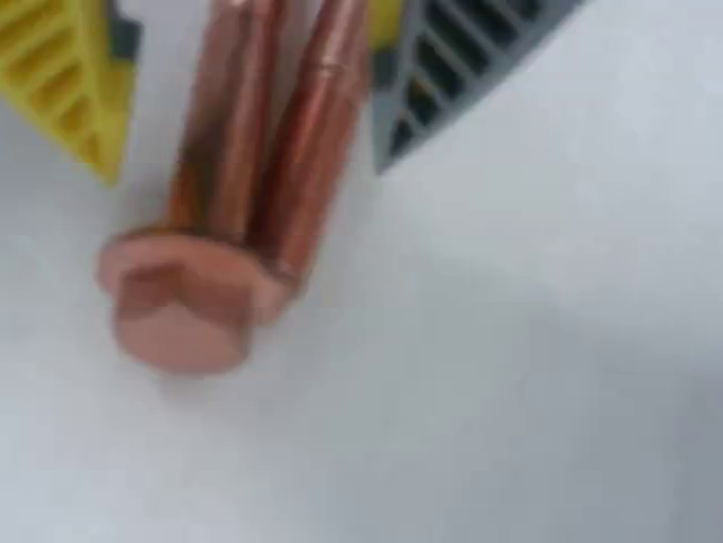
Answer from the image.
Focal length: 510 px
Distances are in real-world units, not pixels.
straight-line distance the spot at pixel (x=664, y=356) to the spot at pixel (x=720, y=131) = 2.4 inches.
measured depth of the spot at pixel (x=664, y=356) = 5.6 inches.
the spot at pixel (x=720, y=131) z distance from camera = 4.8 inches.
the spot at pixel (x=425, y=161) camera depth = 5.6 inches.
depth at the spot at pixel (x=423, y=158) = 5.6 inches.
